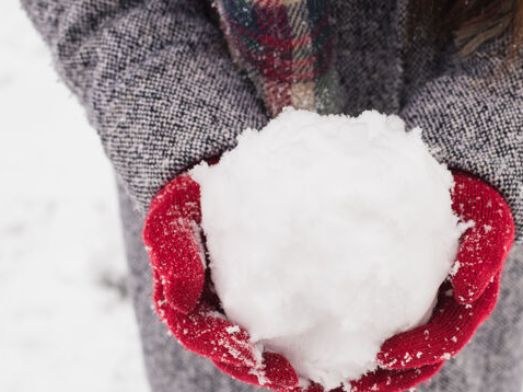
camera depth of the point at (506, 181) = 47.3 cm
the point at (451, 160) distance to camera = 47.5 cm
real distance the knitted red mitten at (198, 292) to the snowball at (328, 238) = 7.5 cm
